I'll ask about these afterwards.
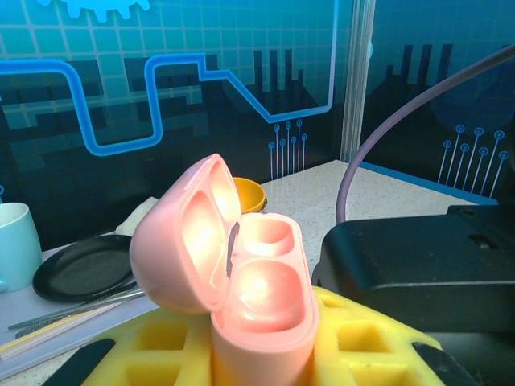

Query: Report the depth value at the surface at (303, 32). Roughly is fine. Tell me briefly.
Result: Depth: 70 cm.
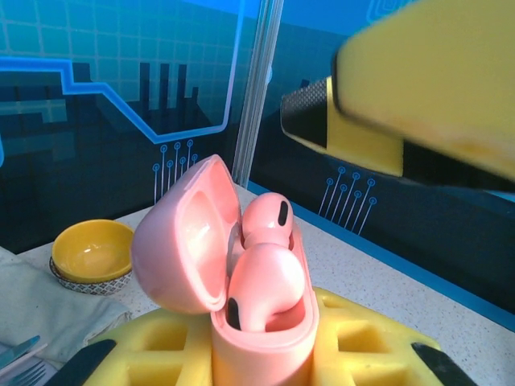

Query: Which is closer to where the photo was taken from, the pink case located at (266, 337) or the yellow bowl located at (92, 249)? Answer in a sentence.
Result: That would be the pink case.
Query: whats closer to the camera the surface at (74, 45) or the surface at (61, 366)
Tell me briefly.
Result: The surface at (61, 366).
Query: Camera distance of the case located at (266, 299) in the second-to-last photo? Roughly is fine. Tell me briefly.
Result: Close to 7 cm.
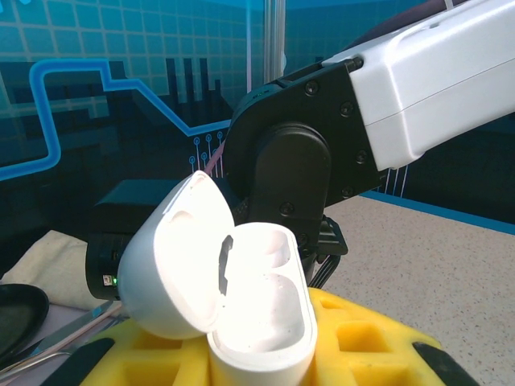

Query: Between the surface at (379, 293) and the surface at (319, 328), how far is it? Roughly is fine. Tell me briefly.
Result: Roughly 40 cm in a straight line.
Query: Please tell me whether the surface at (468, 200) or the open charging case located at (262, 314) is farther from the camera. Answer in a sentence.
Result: The surface at (468, 200) is the more distant one.
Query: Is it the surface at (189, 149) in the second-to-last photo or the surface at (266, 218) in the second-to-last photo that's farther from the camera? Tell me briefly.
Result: The surface at (189, 149) in the second-to-last photo.
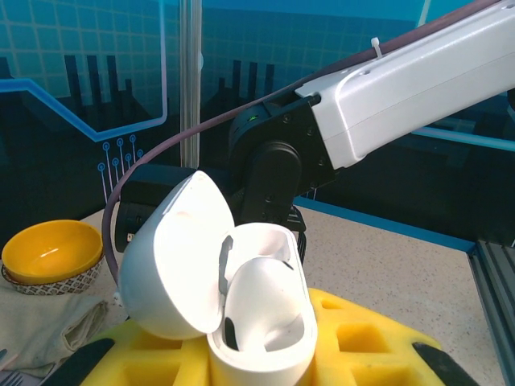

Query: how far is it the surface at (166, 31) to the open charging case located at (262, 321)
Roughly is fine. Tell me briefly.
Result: 78 cm or so.
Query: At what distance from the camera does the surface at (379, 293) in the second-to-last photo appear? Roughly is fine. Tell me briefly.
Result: Maybe 42 cm.
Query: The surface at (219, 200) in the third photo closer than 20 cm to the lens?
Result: Yes.
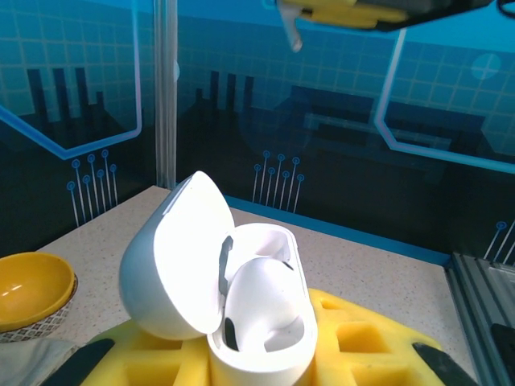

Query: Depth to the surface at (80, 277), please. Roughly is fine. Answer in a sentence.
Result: It's roughly 50 cm from the lens.
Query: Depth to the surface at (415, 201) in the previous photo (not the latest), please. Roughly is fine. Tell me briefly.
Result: Estimated at 69 cm.
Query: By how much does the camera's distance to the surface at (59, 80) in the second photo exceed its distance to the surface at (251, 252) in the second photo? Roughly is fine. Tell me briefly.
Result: Estimated 39 cm.
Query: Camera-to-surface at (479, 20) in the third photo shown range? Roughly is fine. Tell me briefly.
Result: About 12 cm from the camera.
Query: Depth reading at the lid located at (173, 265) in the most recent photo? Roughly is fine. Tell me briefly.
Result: 6 cm or so.
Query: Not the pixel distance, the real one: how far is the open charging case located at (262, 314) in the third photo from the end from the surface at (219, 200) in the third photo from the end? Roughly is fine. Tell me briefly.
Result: Roughly 4 cm in a straight line.
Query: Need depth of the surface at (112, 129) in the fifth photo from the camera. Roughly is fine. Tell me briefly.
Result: Around 66 cm.
